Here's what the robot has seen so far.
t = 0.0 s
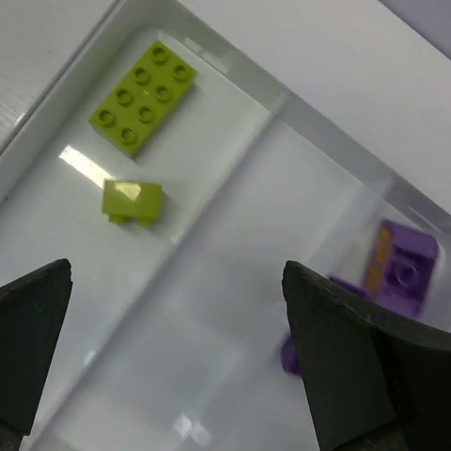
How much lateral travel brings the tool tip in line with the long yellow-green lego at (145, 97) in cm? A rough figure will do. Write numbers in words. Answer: left by two centimetres
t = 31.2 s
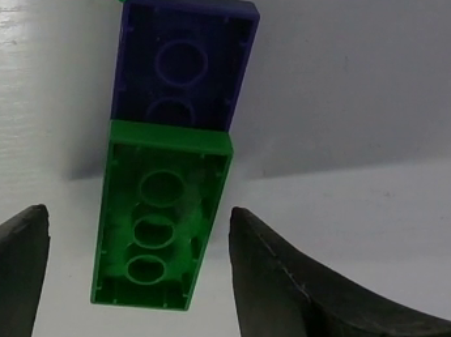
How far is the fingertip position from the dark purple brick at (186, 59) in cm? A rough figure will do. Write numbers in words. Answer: five centimetres
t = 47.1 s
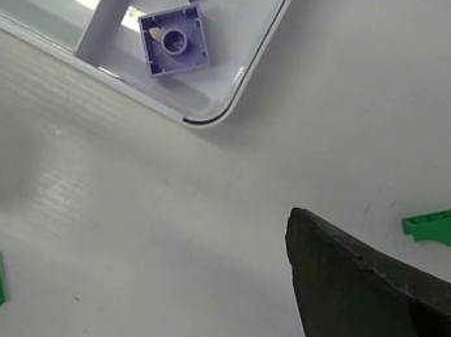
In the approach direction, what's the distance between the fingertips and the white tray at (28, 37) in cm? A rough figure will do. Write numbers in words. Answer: thirteen centimetres
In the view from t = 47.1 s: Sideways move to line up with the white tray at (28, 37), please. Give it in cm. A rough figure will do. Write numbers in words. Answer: left by six centimetres
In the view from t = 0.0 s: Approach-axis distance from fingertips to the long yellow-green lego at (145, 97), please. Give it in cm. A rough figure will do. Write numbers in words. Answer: eleven centimetres
